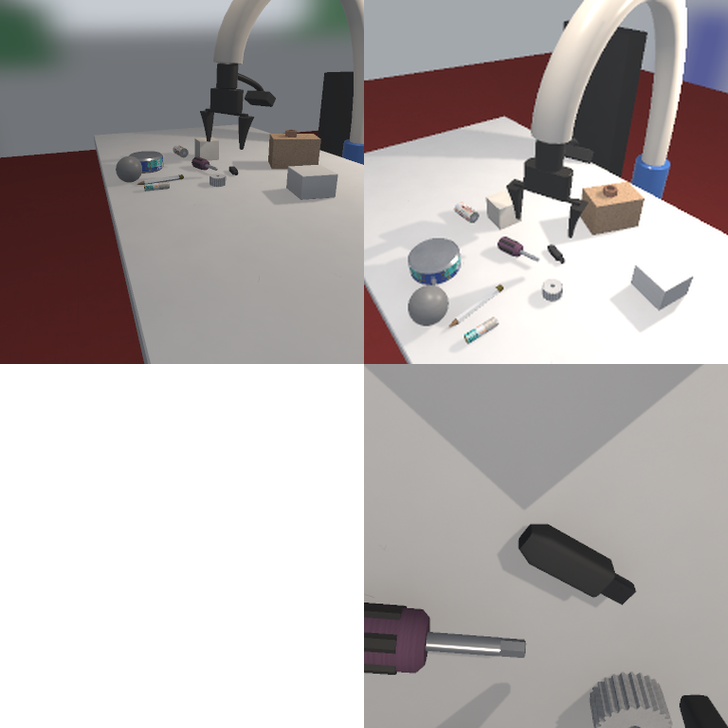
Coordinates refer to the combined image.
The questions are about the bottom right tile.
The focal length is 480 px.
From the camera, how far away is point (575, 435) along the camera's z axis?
0.508 feet

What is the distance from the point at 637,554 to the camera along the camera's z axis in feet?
0.603

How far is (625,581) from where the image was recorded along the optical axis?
0.598 ft

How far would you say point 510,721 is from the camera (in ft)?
0.783

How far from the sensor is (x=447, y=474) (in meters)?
0.159
